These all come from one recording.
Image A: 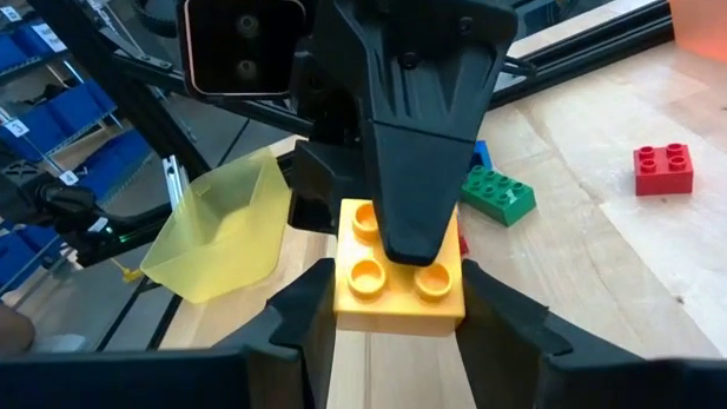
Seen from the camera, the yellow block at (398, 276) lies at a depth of 0.09 metres.
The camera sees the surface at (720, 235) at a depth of 0.23 metres.
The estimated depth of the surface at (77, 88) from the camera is 3.27 metres.
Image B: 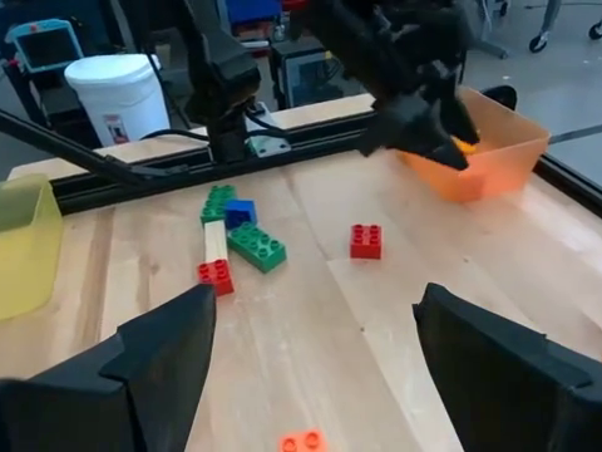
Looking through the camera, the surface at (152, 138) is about 0.69 metres away.
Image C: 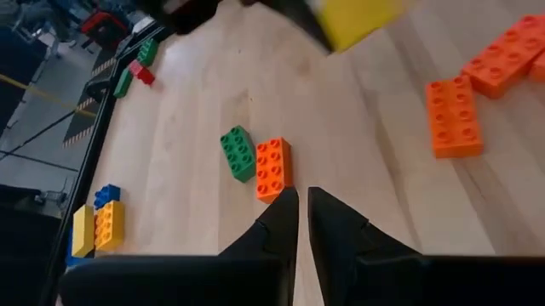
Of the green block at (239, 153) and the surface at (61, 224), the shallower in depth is the green block at (239, 153).
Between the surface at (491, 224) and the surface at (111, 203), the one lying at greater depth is the surface at (111, 203).
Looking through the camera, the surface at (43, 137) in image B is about 0.48 metres away.
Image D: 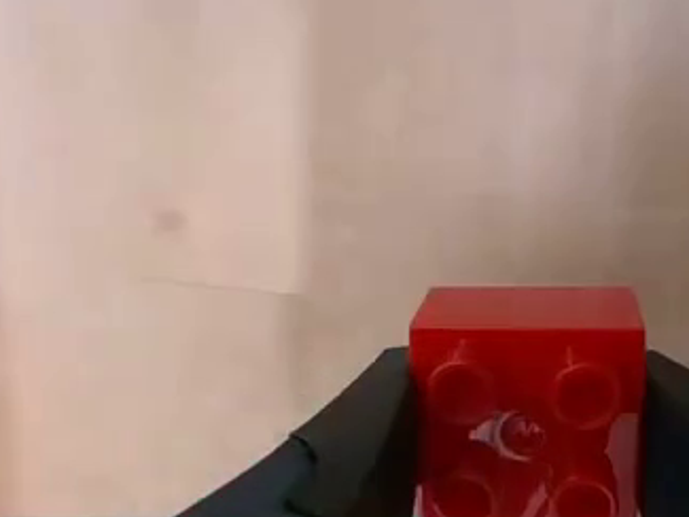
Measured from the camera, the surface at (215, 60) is 0.17 metres away.
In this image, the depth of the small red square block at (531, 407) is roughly 0.09 metres.
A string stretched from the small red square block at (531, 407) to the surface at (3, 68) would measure 0.16 metres.
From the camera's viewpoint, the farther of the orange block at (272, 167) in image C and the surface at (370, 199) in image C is the orange block at (272, 167) in image C.
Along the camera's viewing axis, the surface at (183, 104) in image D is 0.17 metres out.
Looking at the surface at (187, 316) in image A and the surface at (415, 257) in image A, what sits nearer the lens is the surface at (415, 257) in image A.
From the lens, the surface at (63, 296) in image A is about 2.70 metres away.
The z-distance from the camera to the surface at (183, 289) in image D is 0.18 metres.
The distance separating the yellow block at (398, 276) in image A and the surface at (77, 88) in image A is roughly 4.16 metres.
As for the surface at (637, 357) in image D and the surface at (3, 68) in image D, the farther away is the surface at (3, 68) in image D.
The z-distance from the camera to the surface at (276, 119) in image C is 0.33 metres.
